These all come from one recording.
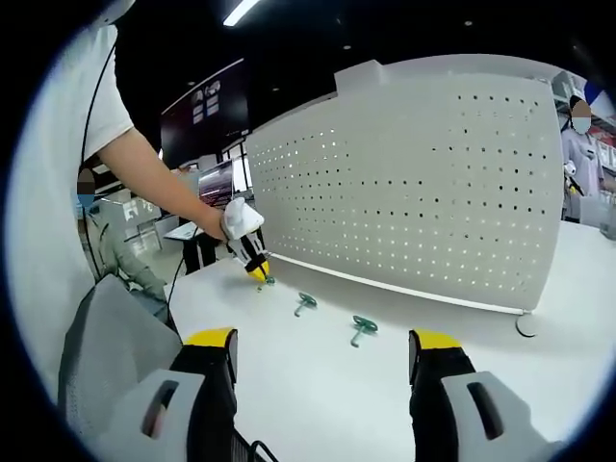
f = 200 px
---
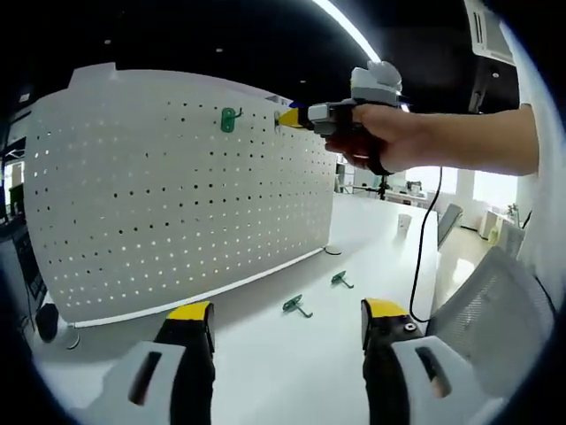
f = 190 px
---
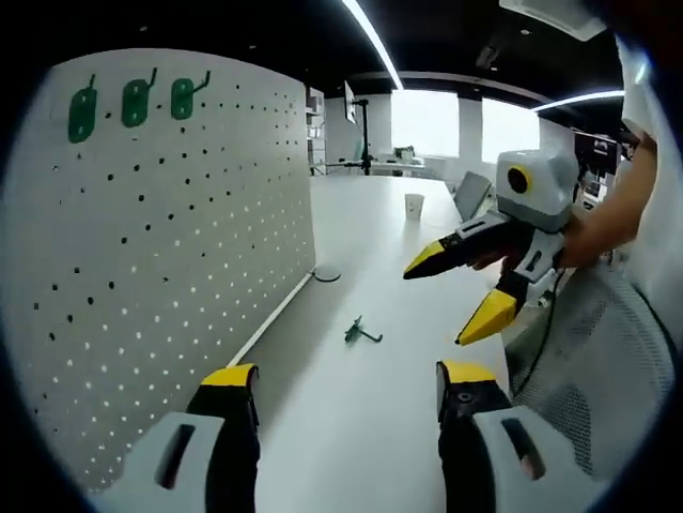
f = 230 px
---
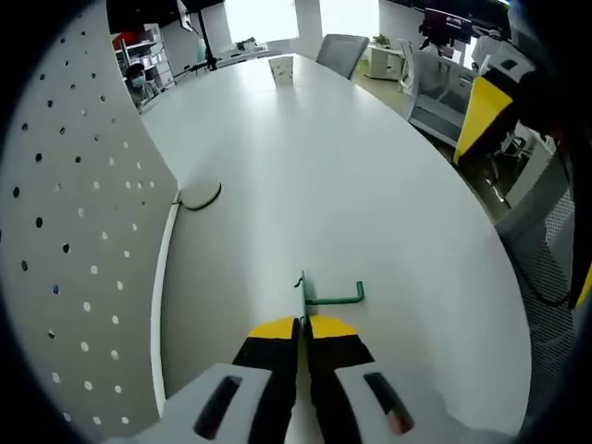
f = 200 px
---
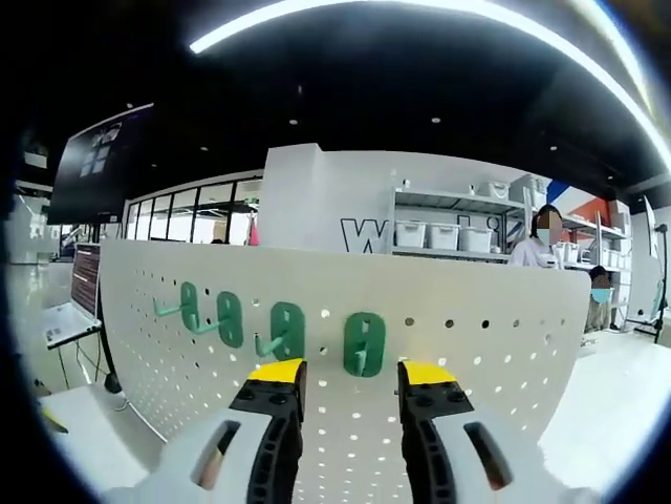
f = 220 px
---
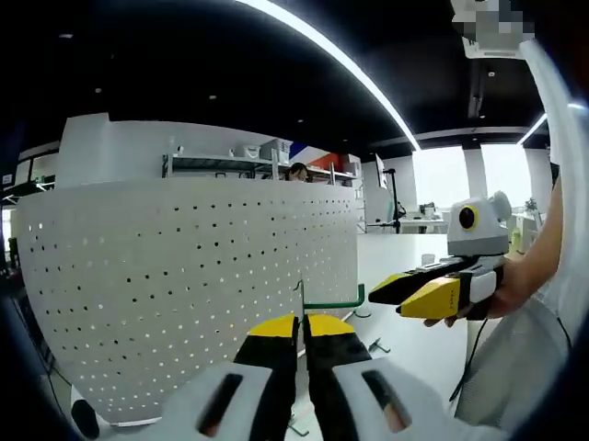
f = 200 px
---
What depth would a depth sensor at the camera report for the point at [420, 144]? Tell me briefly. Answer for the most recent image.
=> Maybe 427.1cm.
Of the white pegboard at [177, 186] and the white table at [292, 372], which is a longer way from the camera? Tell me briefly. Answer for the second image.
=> It would be the white pegboard.
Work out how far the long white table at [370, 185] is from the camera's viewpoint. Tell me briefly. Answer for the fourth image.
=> Maybe 18.6cm.
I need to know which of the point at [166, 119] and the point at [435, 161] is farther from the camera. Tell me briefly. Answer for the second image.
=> That would be the point at [166, 119].
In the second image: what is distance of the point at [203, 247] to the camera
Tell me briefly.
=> The depth is 29.3cm.
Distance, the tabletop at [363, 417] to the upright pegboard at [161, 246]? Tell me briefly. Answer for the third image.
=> Somewhere around 25.8cm.
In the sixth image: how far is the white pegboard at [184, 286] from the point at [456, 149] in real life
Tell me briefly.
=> It's about 611.2cm.
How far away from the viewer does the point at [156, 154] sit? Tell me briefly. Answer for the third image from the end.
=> I'd say 15.7cm.
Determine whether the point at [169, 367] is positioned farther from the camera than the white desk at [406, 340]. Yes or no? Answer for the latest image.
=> No.
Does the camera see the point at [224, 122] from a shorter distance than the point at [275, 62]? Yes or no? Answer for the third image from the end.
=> Yes.
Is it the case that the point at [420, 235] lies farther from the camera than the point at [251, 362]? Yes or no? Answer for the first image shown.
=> Yes.
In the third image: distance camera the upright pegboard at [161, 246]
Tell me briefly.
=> Maybe 15.2cm.
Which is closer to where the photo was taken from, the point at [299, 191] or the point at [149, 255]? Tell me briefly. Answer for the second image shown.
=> the point at [149, 255]
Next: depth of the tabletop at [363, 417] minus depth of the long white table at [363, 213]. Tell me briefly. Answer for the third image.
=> Looks like -63.0cm.
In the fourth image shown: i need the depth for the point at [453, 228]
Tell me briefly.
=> Around 14.8cm.
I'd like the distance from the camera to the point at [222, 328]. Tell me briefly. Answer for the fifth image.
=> 15.1cm from the camera.
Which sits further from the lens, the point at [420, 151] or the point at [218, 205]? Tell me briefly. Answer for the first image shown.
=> The point at [218, 205] is further away.
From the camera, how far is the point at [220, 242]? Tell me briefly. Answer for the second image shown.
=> Somewhere near 31.6cm.
